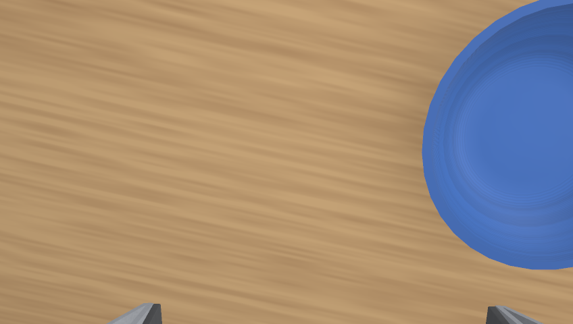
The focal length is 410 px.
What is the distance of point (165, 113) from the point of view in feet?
0.514

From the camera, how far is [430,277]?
0.170 m

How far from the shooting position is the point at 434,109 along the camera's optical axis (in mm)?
132

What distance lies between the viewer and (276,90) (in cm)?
15.4

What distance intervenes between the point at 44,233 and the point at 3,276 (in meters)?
0.028

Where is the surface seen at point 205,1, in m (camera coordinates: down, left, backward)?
(-0.058, 0.029, -0.148)

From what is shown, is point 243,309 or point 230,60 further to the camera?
point 243,309

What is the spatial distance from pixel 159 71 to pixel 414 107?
96mm

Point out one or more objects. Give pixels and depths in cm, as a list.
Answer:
- bowl (508, 140): 15.3 cm

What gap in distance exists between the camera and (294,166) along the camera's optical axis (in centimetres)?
16.1

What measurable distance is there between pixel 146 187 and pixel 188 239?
0.027m

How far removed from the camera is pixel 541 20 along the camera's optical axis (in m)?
0.131

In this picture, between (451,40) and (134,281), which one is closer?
(451,40)

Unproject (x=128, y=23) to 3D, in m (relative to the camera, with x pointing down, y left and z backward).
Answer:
(-0.050, 0.057, -0.150)

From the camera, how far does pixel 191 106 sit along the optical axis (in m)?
0.156

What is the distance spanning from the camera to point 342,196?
163 mm

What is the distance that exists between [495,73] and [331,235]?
0.085 metres

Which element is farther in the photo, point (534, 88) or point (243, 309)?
point (243, 309)
